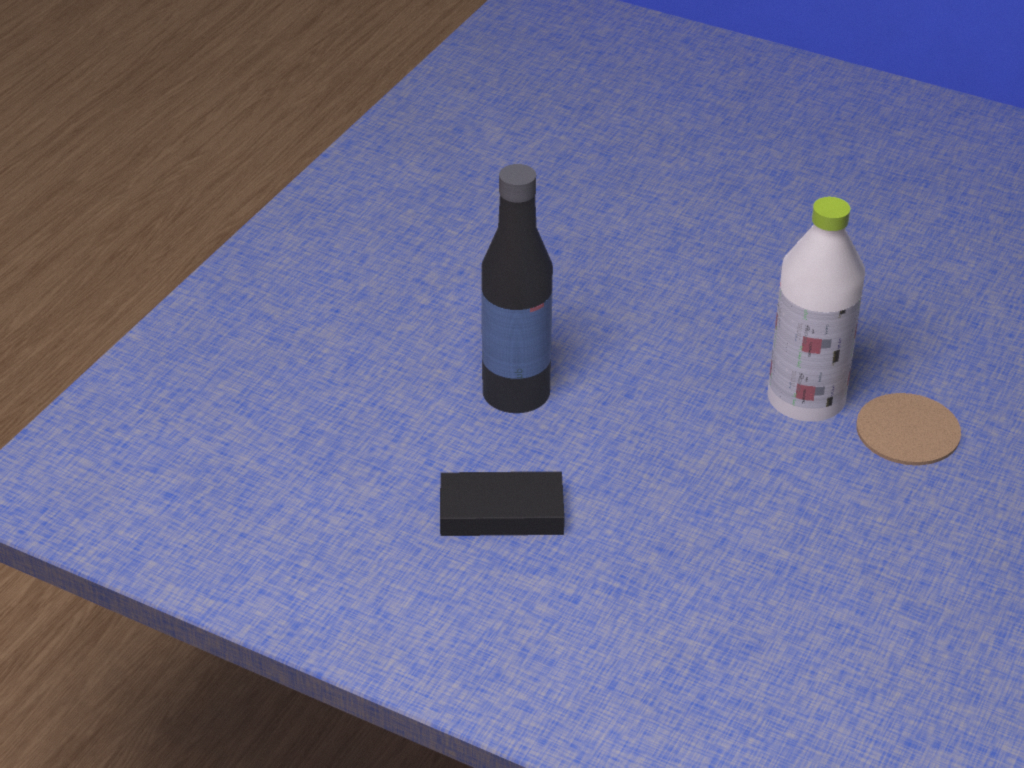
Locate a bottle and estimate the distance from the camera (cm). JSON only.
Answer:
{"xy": [516, 301], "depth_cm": 163.6}

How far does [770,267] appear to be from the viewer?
1877 mm

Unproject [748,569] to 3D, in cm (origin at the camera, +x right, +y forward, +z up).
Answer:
(18.9, 157.5, -14.8)

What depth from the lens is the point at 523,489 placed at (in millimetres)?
1614

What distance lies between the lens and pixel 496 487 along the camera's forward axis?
1615 mm

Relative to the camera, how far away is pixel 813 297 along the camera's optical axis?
1.623m

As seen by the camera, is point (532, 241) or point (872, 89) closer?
point (532, 241)

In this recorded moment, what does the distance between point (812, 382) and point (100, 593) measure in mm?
618

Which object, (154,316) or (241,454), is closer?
(241,454)

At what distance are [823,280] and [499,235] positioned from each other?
0.881ft

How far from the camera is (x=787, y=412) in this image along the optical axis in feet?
5.617

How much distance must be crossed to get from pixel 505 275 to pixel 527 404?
0.140 meters

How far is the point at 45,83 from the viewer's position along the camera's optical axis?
3264mm

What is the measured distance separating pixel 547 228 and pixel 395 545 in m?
0.453

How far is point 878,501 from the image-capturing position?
1.635 metres

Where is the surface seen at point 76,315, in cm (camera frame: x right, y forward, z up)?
(-61.9, 279.9, 9.7)

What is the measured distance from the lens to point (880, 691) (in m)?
1.479
